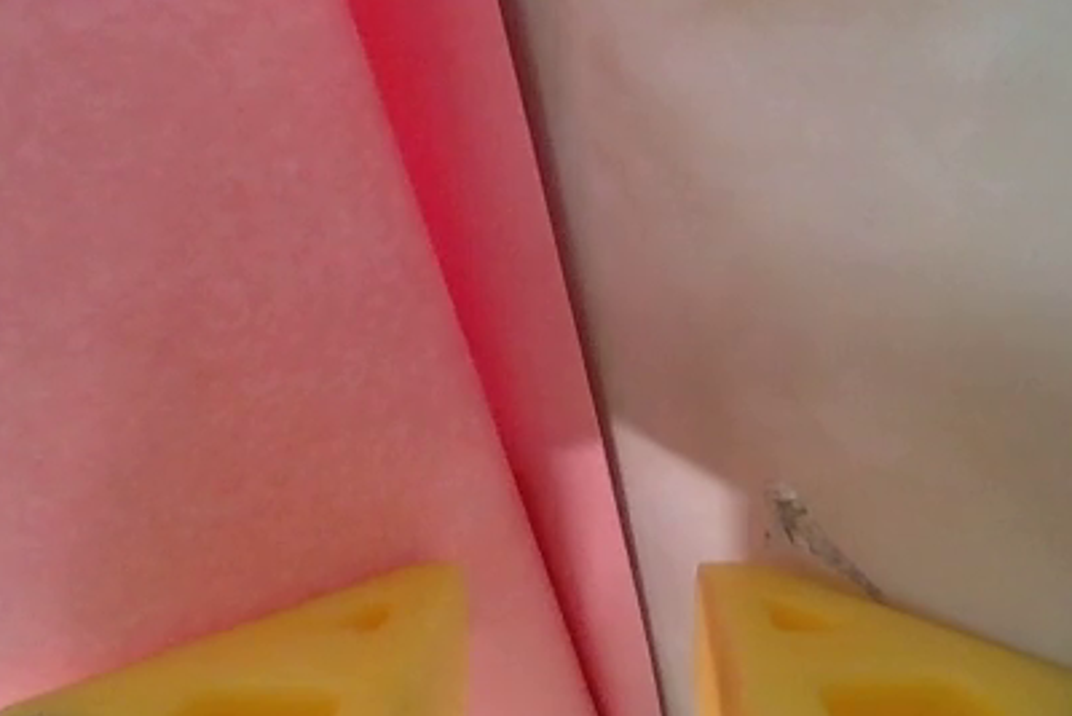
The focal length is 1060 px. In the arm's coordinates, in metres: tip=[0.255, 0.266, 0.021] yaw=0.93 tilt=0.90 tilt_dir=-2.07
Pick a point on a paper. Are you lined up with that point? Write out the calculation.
Paper: at (138, 390)
Where the gripper would land if lowered vertically: (685, 541)
Gap right in the image ~ -0.019 m
Gap up in the image ~ 0.028 m
Image right, in the arm's axes = (cos(yaw), sin(yaw)) = (cos(0.93), sin(0.93)) = (0.598, 0.802)
Image up, in the arm's axes = (-sin(yaw), cos(yaw)) = (-0.802, 0.598)
Move = gap right * image right + gap up * image up = -0.019 * (0.598, 0.802) + 0.028 * (-0.802, 0.598) = (-0.034, 0.002) m
New position = tip + move = (0.255, 0.266) + (-0.034, 0.002) = (0.221, 0.268) m
Distance to move = sqrt((-0.034)**2 + 0.002**2) = 0.034 m
Lined up (within 0.02 m)? 0.034 >= 0.02, so no
